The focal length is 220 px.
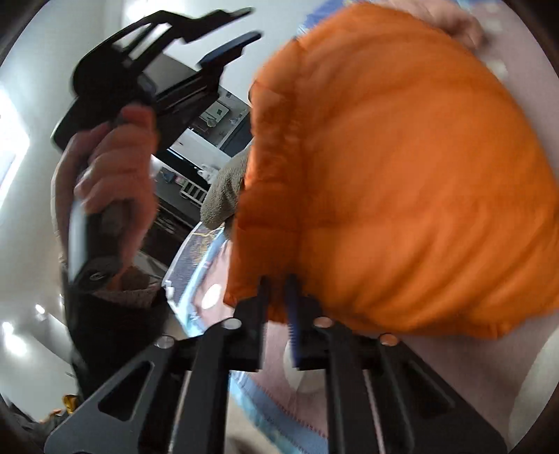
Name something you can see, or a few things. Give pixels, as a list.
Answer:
- jacket [402, 168]

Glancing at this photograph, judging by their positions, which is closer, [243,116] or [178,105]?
[178,105]

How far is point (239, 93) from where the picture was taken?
1.756 metres

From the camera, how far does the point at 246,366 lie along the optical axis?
2.67 inches

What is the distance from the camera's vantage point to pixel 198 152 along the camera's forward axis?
3.108 m

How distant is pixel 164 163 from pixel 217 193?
4129 mm

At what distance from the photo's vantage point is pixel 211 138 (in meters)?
3.532

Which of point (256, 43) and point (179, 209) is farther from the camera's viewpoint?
point (179, 209)

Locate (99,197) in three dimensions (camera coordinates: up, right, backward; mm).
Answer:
(15, -96, -85)

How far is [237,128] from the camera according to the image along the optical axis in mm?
3142

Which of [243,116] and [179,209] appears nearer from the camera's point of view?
[243,116]

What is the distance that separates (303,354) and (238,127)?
352.4cm

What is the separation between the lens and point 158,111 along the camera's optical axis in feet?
0.413

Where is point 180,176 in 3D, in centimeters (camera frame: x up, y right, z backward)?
(102.9, -199.8, -403.0)

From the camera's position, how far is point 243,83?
5.271ft

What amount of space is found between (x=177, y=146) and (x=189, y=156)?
28.3cm

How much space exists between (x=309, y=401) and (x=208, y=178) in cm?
347.0

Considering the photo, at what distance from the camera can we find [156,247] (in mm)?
5007
